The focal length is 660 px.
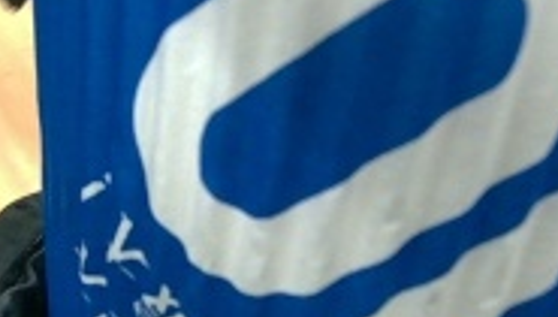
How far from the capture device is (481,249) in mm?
48

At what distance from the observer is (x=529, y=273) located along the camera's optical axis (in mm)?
50

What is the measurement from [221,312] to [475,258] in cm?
2.0

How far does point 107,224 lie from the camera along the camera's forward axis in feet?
0.18

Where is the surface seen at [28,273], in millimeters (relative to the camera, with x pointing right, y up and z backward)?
(-29, -13, -74)

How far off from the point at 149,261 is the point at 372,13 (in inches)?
1.03

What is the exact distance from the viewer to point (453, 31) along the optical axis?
0.140ft

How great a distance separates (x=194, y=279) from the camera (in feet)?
0.17

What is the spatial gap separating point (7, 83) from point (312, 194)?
37.8 centimetres

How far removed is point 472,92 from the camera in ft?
0.14

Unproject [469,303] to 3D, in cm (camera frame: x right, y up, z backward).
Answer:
(1.4, -1.1, -4.9)

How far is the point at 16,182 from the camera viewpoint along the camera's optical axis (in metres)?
0.33

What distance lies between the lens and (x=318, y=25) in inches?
1.71

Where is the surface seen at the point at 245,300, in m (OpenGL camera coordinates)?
(-0.003, -0.011, -0.050)

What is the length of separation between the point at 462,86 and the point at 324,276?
1.7cm

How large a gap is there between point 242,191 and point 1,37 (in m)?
0.42

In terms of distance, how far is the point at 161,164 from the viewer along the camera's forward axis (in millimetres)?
50
